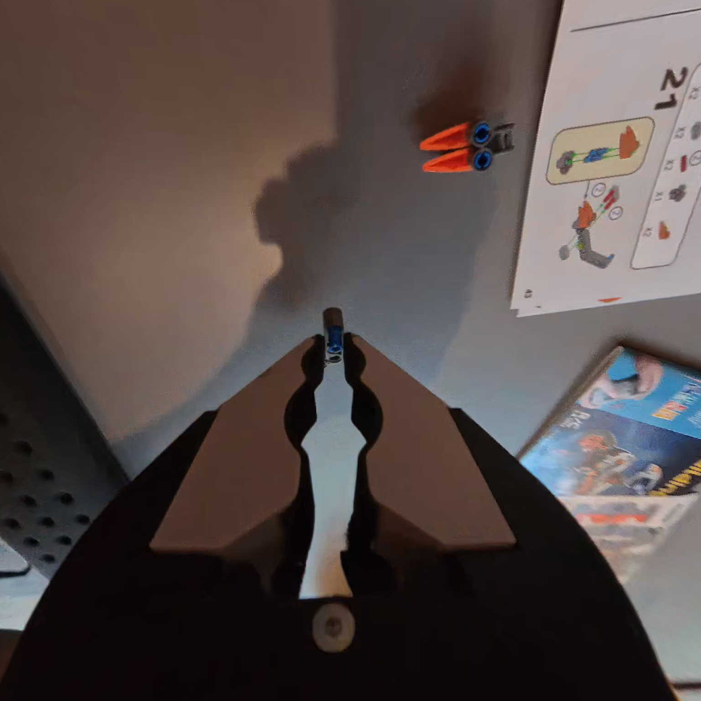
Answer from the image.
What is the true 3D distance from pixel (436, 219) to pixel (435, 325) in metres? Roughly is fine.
0.05 m

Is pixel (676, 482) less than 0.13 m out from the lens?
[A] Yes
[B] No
[B]

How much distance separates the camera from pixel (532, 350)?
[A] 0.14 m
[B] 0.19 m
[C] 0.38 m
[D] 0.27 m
[B]

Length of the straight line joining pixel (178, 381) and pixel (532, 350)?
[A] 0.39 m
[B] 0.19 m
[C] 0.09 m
[B]

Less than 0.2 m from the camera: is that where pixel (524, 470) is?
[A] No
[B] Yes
[B]

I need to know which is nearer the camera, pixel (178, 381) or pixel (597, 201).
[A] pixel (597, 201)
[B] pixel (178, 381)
[A]

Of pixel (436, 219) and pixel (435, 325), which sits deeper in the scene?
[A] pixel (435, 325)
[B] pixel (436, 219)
[A]

